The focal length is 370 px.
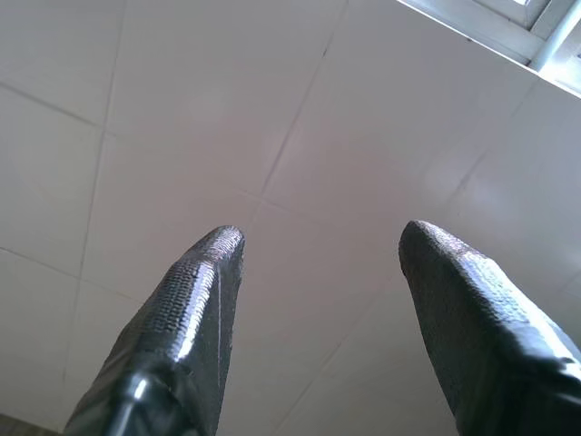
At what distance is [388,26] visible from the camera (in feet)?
1.109

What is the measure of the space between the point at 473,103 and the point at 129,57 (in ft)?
1.152

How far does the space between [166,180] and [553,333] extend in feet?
1.428

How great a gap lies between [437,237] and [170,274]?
0.192 feet

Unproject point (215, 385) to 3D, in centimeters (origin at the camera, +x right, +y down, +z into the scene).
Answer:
(-1.5, 3.3, 7.1)

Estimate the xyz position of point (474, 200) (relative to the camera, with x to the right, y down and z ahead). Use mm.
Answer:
(206, -16, 414)

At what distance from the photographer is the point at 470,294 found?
66mm

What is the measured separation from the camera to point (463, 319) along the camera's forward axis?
0.066 meters

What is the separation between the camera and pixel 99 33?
0.371 m

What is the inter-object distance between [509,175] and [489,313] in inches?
15.58

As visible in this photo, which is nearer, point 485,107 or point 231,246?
point 231,246

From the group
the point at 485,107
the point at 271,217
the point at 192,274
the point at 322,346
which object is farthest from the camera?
the point at 322,346

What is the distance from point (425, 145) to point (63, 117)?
40.9cm

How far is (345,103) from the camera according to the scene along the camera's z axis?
37.6cm

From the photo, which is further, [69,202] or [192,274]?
[69,202]

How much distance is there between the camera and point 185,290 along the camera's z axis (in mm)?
66

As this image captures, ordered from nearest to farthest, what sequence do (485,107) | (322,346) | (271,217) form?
(485,107) < (271,217) < (322,346)

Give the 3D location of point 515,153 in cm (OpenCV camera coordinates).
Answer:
(23.4, -6.3, 38.4)

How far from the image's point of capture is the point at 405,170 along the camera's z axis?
0.405 m

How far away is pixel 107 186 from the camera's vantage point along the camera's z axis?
0.459 metres

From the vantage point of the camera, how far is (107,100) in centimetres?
40.6

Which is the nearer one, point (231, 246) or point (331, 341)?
point (231, 246)

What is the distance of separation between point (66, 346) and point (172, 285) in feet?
2.283
